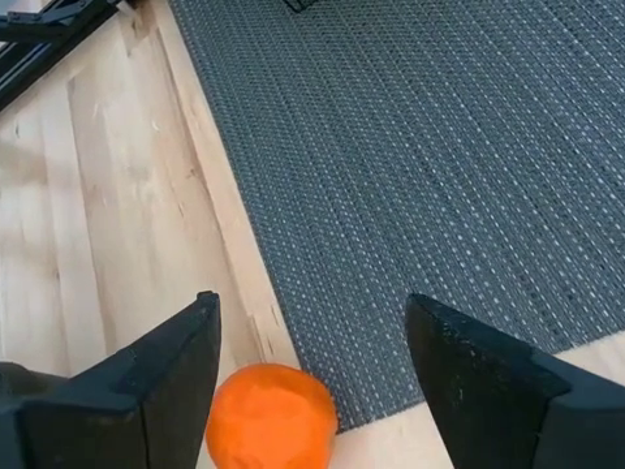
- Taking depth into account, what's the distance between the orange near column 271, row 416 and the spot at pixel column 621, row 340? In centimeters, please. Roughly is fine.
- 18 cm
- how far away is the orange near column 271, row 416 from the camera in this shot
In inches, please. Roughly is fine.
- 8 in
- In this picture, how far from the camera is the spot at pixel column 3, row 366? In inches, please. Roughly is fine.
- 10 in
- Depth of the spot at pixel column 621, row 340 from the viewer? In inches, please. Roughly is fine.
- 9 in
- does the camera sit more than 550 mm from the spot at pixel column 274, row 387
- no
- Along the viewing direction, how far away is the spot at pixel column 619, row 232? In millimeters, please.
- 236 mm
